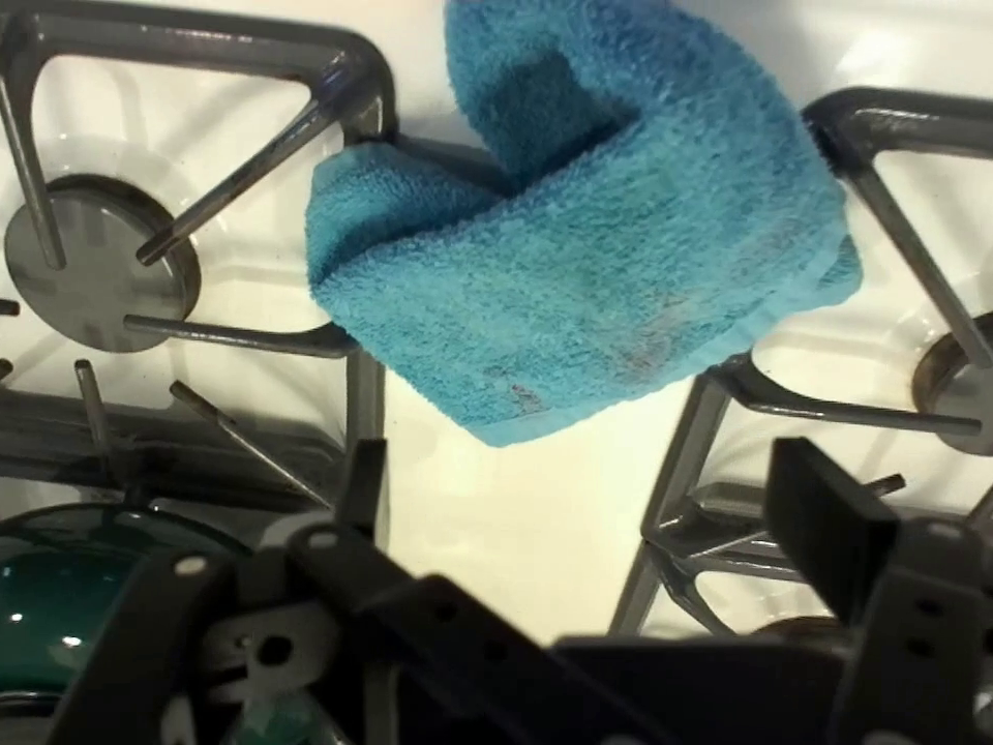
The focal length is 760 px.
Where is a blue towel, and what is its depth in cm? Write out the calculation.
Pixel: (600, 278)
Endpoints: (329, 315), (776, 82)
Span in pixels = sqrt((776 - 329)^2 + (315 - 82)^2) = 504 px
Physical span: about 14.6 cm
Depth = focal length * physical span / span in pixels = 760 * 14.6 / 504 = 22.0 cm
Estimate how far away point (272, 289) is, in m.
0.341
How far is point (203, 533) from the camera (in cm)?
38.3
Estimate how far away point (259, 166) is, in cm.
26.7
